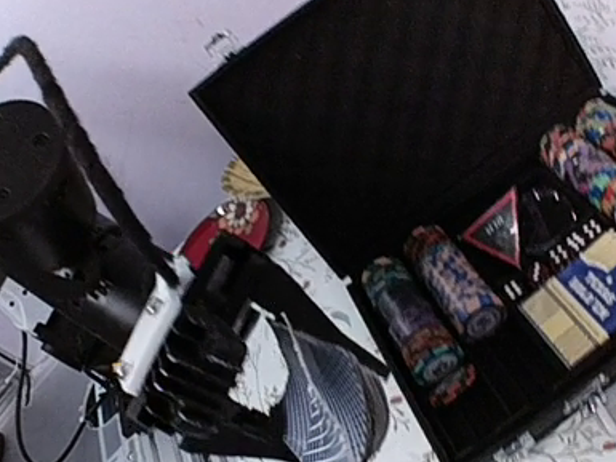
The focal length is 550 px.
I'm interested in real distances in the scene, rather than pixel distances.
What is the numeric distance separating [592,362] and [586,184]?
0.149 m

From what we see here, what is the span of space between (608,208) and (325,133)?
0.228 metres

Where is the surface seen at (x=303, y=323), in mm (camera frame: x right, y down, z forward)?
(-2, 41, 240)

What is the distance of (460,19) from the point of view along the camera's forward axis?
16.43 inches

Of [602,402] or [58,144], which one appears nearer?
[58,144]

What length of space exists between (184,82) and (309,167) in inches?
13.68

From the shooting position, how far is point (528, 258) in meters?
0.393

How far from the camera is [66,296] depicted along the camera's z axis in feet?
0.803

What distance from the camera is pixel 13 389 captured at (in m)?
0.846

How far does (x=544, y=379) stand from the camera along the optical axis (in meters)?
0.323

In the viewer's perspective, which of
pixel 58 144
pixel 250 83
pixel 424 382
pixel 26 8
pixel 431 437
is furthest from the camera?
pixel 26 8

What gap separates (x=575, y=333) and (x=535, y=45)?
25.4 cm

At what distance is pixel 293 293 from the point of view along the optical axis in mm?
240

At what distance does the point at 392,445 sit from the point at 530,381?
0.114 metres

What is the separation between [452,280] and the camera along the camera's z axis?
386mm

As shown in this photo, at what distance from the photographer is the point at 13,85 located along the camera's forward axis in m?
0.622

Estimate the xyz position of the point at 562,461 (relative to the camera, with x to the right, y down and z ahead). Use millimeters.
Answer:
(160, 145, 297)

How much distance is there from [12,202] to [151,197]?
0.599 meters

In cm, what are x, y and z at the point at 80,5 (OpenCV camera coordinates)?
(-28.7, -28.4, 60.8)

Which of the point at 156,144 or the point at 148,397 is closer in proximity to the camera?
the point at 148,397

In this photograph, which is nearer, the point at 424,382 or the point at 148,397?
the point at 148,397

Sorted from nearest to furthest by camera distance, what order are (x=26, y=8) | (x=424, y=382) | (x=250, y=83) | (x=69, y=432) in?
(x=424, y=382) < (x=250, y=83) < (x=26, y=8) < (x=69, y=432)

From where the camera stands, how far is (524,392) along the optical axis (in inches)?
13.08
